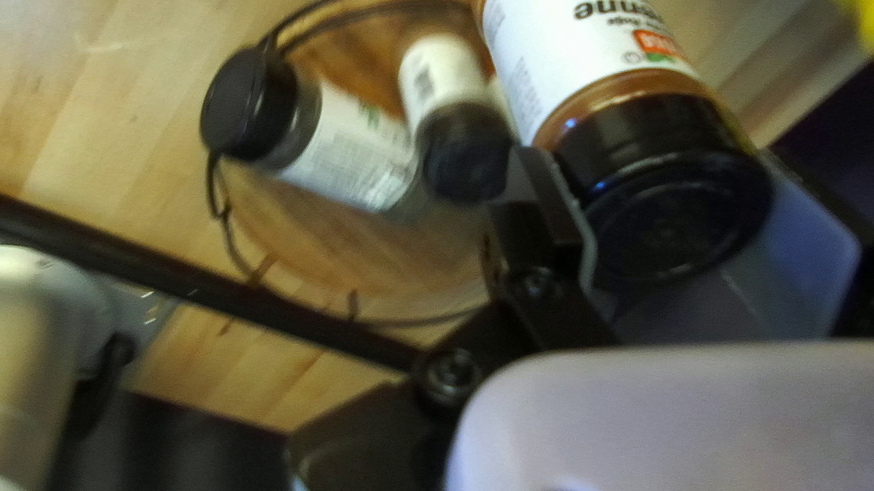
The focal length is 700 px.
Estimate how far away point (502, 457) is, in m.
0.069
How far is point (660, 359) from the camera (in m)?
0.079
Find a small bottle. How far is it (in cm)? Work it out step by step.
Location: (615, 107)
Edge pixels: (521, 139), (682, 54)
Apparent size = √((682 − 521)² + (139 − 54)²) = 182 px
True size ≈ 4.3 cm
Distance from the camera = focal length × true size ÷ apparent size = 700 × 4.3 ÷ 182 = 16.5 cm
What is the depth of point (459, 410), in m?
0.096
